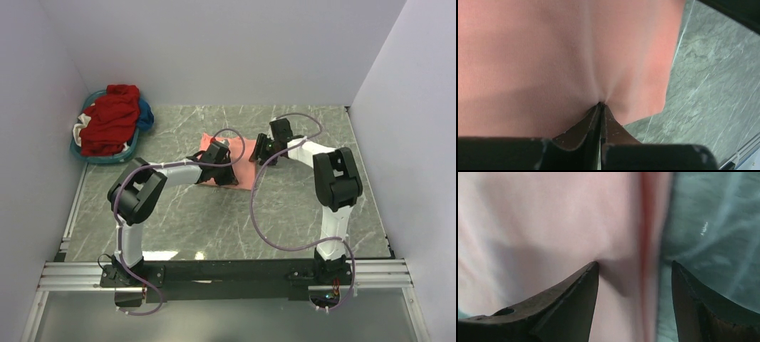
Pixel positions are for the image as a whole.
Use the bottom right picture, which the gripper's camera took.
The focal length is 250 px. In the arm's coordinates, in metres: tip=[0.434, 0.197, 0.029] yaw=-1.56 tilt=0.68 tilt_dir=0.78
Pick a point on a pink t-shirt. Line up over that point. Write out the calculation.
Pink t-shirt: pixel (532, 183)
Where the gripper would land: (634, 268)
Error right in the picture ≈ -0.061 m
Error up in the picture ≈ 0.048 m
Picture right, in the arm's axes = (cos(yaw), sin(yaw)) = (cos(-1.56), sin(-1.56)) = (0.011, -1.000)
Picture up, in the arm's axes = (-sin(yaw), cos(yaw)) = (1.000, 0.011)
Move = error right × picture right + error up × picture up = -0.061 × (0.011, -1.000) + 0.048 × (1.000, 0.011) = (0.047, 0.062) m
Goal = tip + move = (0.434, 0.197) + (0.047, 0.062) = (0.481, 0.259) m
Length of the move = √(0.047² + 0.062²) = 0.078 m
Lined up already (within 0.02 m)? 0.078 ≥ 0.02, so no
